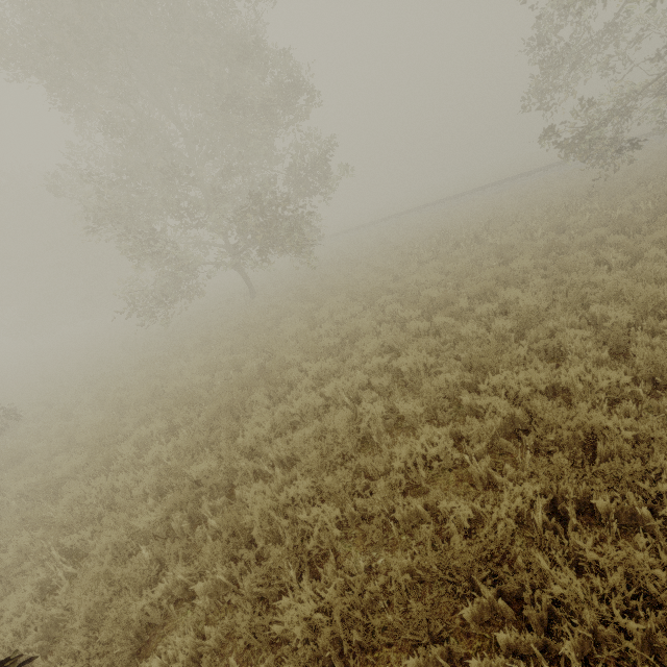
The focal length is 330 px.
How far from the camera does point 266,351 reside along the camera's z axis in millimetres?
11188

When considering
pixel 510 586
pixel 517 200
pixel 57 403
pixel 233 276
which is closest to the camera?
pixel 510 586

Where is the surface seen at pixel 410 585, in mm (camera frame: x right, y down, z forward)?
(742, 2438, 3230)

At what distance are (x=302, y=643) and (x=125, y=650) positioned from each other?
7.83 feet

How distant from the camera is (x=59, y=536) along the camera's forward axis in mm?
5484

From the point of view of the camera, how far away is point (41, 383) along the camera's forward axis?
59.5ft

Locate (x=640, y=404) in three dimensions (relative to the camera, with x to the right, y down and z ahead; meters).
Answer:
(4.12, 0.96, 4.48)

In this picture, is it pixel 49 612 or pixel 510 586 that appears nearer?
pixel 510 586

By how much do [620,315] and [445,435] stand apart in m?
3.90

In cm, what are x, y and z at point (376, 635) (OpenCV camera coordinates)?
(39, 273, 302)

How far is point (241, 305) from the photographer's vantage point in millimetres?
19688

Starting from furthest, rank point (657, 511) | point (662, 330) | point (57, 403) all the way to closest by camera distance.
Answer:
point (57, 403) → point (662, 330) → point (657, 511)

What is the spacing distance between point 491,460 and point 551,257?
25.5 ft

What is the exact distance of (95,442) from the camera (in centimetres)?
793

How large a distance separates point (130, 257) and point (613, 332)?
16.6m

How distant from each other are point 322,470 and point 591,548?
10.1 feet

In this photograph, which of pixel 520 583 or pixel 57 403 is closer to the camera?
pixel 520 583

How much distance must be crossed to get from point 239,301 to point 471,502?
18690 mm

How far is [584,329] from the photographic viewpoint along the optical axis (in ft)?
20.1

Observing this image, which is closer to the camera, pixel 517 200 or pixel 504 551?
pixel 504 551

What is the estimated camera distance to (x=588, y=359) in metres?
5.34

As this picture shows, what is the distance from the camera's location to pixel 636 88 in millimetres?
13250
